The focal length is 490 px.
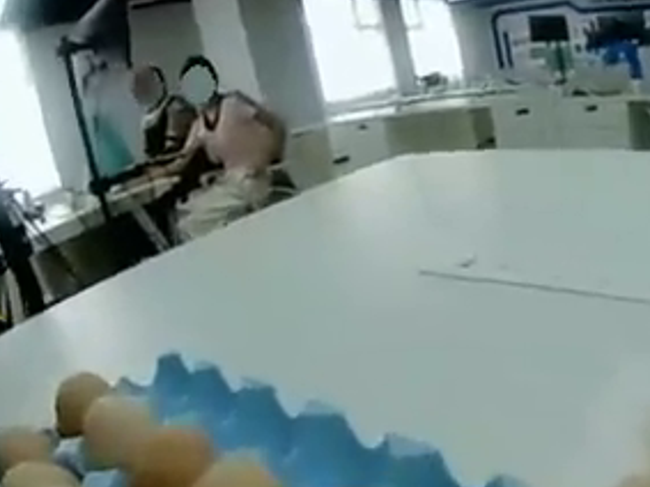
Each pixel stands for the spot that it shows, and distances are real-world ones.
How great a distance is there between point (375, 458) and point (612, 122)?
7.927 ft

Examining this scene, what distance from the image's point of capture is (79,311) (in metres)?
0.542

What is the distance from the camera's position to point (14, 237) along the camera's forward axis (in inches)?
27.96

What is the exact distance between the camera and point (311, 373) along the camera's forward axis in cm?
29.7

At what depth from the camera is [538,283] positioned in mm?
341

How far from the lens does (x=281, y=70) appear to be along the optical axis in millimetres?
4187

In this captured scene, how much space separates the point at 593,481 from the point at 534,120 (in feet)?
8.322

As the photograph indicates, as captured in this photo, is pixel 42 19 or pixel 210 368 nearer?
pixel 210 368

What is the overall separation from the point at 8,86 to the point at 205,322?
4431 mm

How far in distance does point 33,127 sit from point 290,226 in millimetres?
4155

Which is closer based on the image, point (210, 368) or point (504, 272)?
point (210, 368)

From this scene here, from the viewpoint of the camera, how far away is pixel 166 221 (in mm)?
2247

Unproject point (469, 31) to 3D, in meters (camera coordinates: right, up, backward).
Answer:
(1.977, 3.038, -6.124)

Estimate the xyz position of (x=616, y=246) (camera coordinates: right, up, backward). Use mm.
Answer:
(259, 3, -376)

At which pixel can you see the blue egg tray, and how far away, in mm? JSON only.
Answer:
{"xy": [290, 442], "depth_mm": 200}

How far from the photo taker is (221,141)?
223.9 centimetres

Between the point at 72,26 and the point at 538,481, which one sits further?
the point at 72,26

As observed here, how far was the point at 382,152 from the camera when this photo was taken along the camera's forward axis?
10.378 ft
